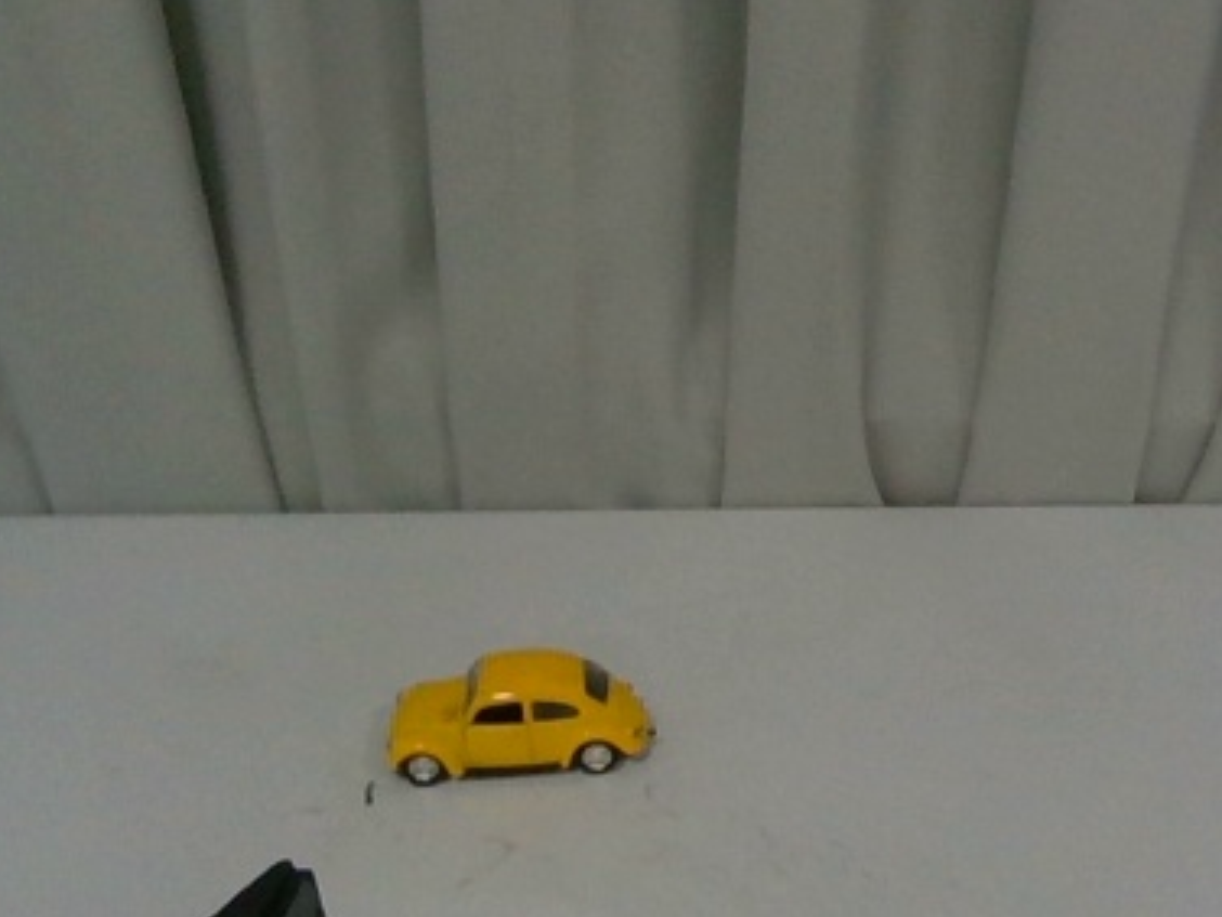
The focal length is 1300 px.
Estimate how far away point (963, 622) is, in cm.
61.3
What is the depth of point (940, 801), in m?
0.50
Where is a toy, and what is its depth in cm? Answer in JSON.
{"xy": [534, 710], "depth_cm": 48.3}
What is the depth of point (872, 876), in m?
0.46
